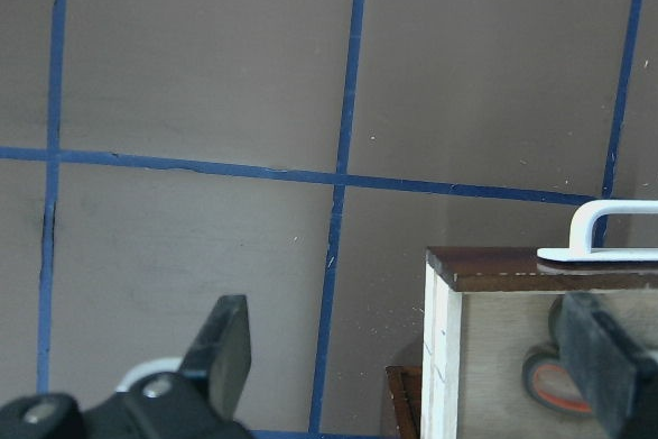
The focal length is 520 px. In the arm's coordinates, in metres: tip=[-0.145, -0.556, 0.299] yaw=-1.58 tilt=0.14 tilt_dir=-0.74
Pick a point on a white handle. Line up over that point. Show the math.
White handle: pixel (578, 249)
Where the gripper would land: (357, 182)
Error right in the image: about 0.121 m
Error up in the image: about -0.023 m
Image right, in the arm's axes = (cos(yaw), sin(yaw)) = (cos(-1.58), sin(-1.58)) = (-0.009, -1.000)
Image up, in the arm's axes = (-sin(yaw), cos(yaw)) = (1.000, -0.009)
Move = error right * image right + error up * image up = 0.121 * (-0.009, -1.000) + (-0.023) * (1.000, -0.009) = (-0.024, -0.121) m
Goal = tip + move = (-0.145, -0.556) + (-0.024, -0.121) = (-0.169, -0.677) m
Length of the move = sqrt((-0.024)^2 + (-0.121)^2) = 0.123 m
Lined up before the move (within 0.02 m)? 0.123 >= 0.02, so no
